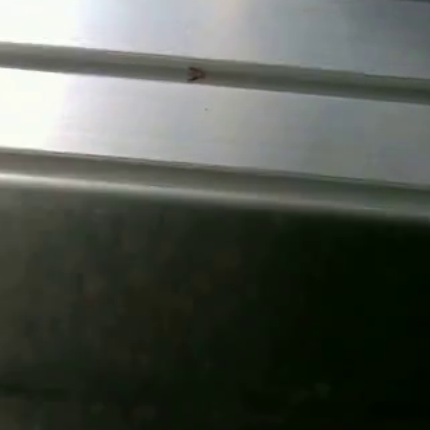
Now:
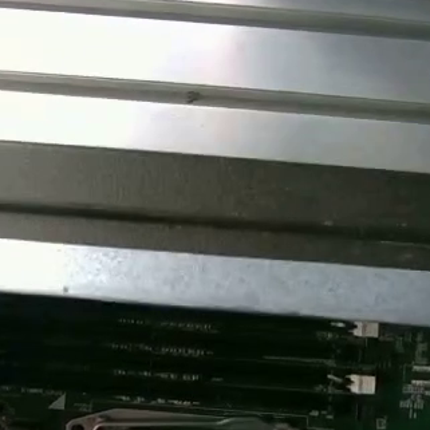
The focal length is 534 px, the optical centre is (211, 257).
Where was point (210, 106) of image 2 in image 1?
[219, 85]
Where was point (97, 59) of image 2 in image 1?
[76, 26]
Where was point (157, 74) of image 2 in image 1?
[151, 45]
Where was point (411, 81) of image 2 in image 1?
out of view
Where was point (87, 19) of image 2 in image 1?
out of view
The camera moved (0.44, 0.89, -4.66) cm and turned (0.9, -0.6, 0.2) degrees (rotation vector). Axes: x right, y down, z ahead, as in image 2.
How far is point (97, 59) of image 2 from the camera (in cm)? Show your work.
Match in image 1: (76, 26)
Lens distortion: small
With the camera's turn undone = (76, 26) rotated by (-0.9, 0.6, -0.2) degrees = (82, 37)
Parallax in y = 37 − 59 = -22 px
Pixels from centre = 37 − 257 = -220 px
Depth = (focal length × move down − pixels from centre × move ahead) ÷ parallax = (534 × 0.89 − (-220) × (-4.66)) ÷ (-22) = (475.26 − 1025.2) ÷ (-22) = -549.94 ÷ (-22) = 25.0 cm
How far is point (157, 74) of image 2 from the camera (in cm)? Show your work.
Match in image 1: (151, 45)
Lens distortion: small
With the camera's turn undone = (151, 45) rotated by (-0.9, 0.6, -0.2) degrees = (156, 55)
Parallax in y = 55 − 74 = -19 px
Pixels from centre = 55 − 257 = -202 px
Depth = (focal length × move down − pixels from centre × move ahead) ÷ parallax = (534 × 0.89 − (-202) × (-4.66)) ÷ (-19) = (475.26 − 941.32) ÷ (-19) = -466.06 ÷ (-19) = 24.5 cm
